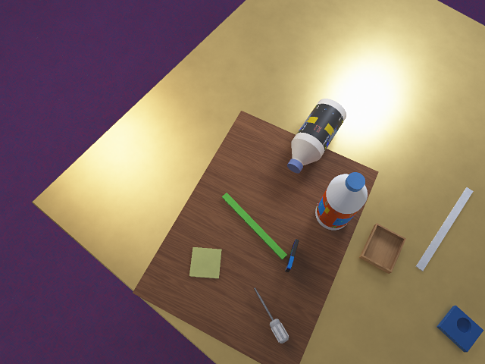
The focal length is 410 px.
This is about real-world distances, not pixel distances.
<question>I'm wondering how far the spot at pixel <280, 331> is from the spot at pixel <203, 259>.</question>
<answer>Roughly 7.6 inches.</answer>
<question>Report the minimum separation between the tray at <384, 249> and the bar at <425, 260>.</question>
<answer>Roughly 1.6 inches.</answer>
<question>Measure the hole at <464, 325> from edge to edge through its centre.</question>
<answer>Roughly 1.0 inches.</answer>
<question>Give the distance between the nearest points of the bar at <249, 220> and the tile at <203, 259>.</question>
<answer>Roughly 2.8 inches.</answer>
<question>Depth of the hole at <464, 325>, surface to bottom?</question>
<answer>Roughly 0.3 inches.</answer>
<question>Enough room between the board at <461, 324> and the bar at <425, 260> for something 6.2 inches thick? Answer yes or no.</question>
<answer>No.</answer>
